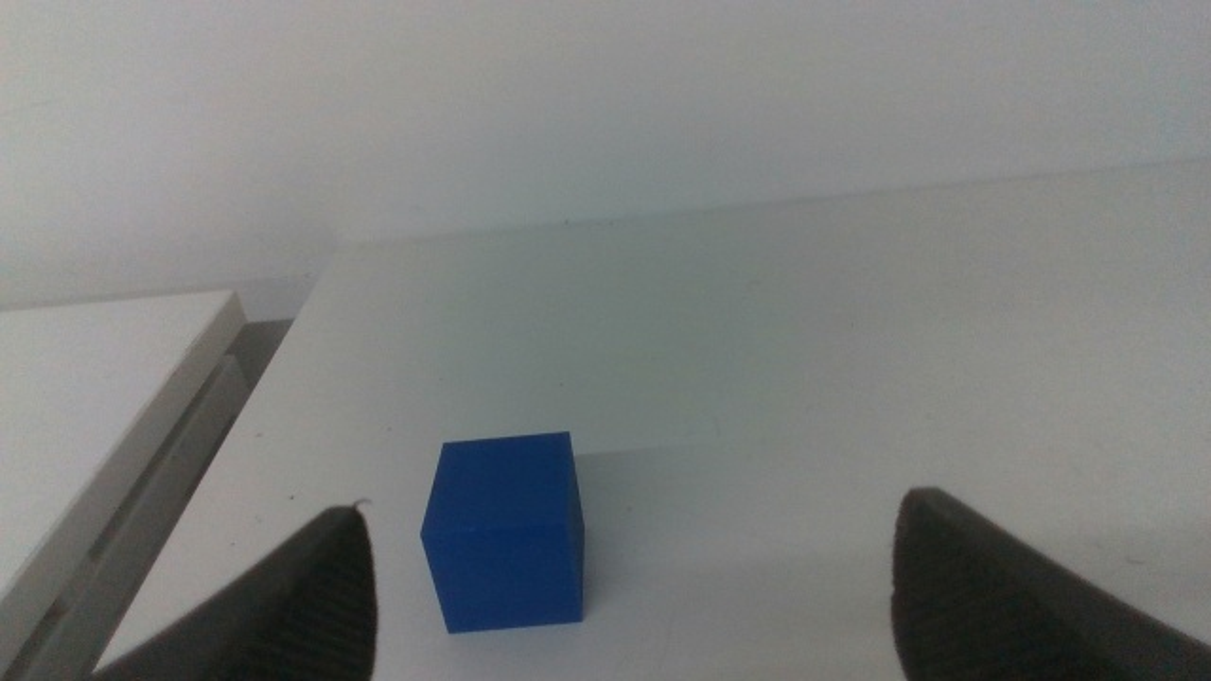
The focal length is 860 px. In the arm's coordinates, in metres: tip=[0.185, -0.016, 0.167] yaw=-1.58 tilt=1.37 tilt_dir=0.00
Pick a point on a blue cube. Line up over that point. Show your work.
Blue cube: pixel (506, 530)
Spot straight below the gripper: below the image
Gap right in the image ~ -0.044 m
Gap up in the image ~ 0.124 m
Image right, in the arm's axes = (cos(yaw), sin(yaw)) = (cos(-1.58), sin(-1.58)) = (-0.009, -1.000)
Image up, in the arm's axes = (-sin(yaw), cos(yaw)) = (1.000, -0.009)
Move = gap right * image right + gap up * image up = -0.044 * (-0.009, -1.000) + 0.124 * (1.000, -0.009) = (0.124, 0.043) m
Goal = tip + move = (0.185, -0.016) + (0.124, 0.043) = (0.309, 0.027) m
Distance to move = sqrt(0.124**2 + 0.043**2) = 0.131 m
Lined up before the move (within 0.02 m)? 0.131 >= 0.02, so no
